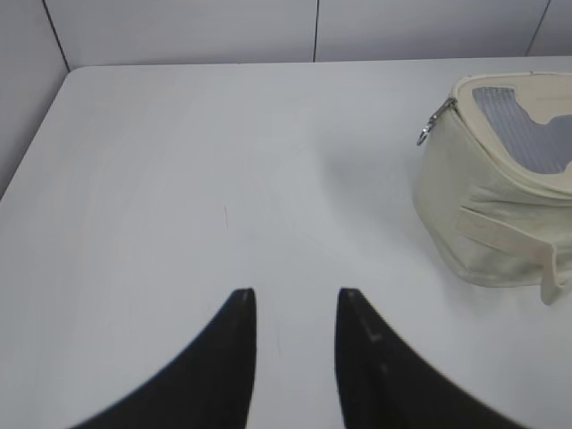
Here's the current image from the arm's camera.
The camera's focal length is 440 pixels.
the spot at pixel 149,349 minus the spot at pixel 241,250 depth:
-0.068 metres
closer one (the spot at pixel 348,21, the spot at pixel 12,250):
The spot at pixel 12,250
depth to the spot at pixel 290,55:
0.675 metres
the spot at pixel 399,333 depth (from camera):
0.369 metres
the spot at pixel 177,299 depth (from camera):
0.385 metres
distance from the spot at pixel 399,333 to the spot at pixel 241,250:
0.160 metres
